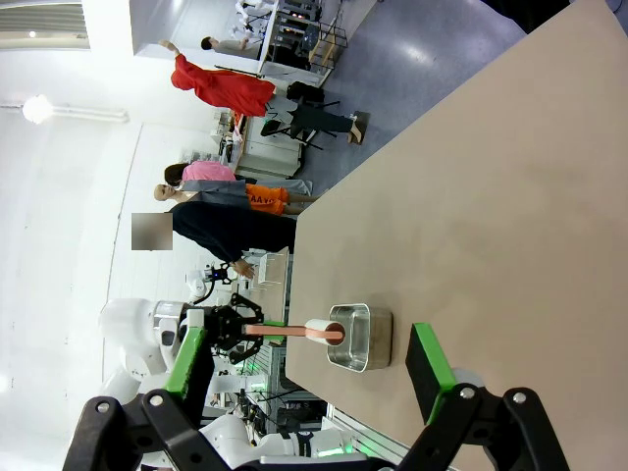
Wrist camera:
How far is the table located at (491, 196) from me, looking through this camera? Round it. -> 45 centimeters
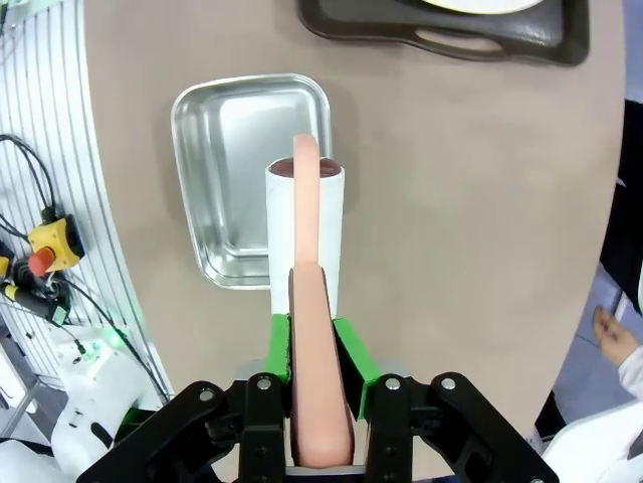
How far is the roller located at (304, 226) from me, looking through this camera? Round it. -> 18 centimeters
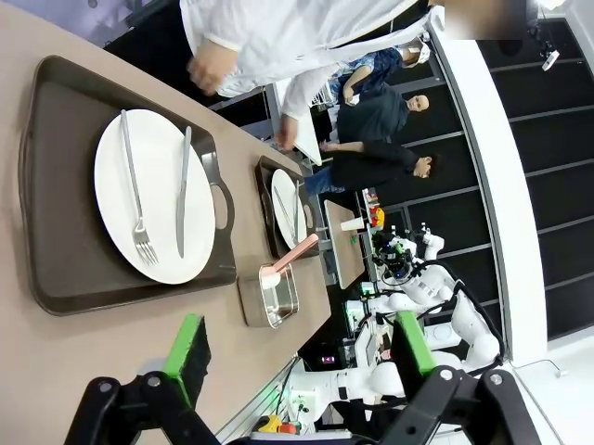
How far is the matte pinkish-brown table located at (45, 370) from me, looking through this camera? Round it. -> 24 centimeters
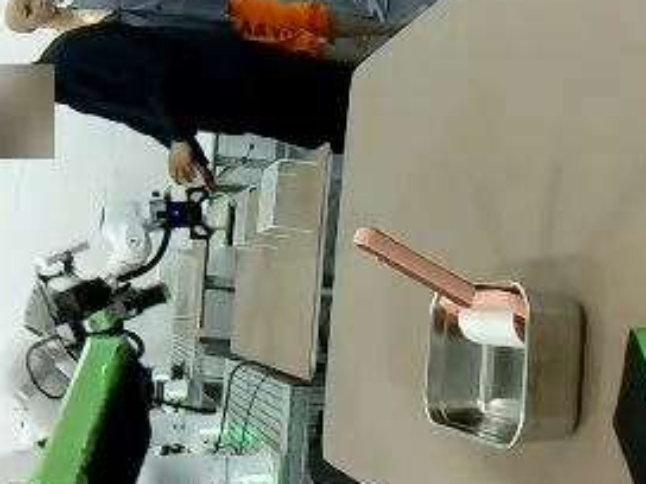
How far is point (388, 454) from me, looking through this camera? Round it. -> 99 centimeters
